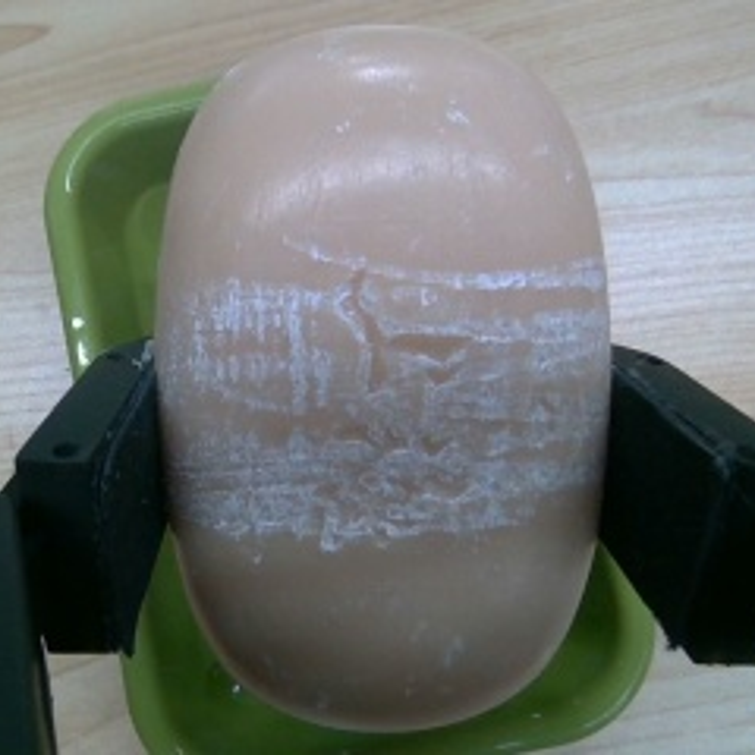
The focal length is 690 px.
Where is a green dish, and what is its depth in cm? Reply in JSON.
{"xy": [102, 202], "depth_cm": 13.6}
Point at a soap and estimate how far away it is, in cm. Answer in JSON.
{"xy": [382, 379], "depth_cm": 6.6}
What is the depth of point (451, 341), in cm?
6.6
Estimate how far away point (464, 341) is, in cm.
6.6
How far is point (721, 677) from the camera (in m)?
0.15
